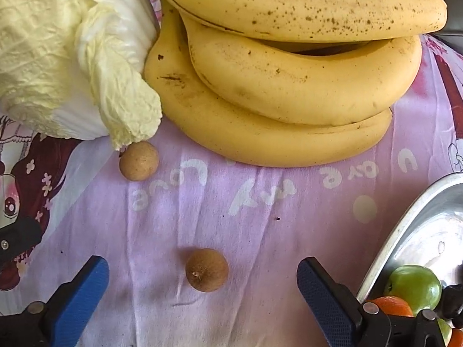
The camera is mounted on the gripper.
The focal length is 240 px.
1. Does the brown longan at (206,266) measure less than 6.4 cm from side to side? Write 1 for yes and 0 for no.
1
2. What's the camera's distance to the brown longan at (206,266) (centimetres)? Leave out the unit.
14.7
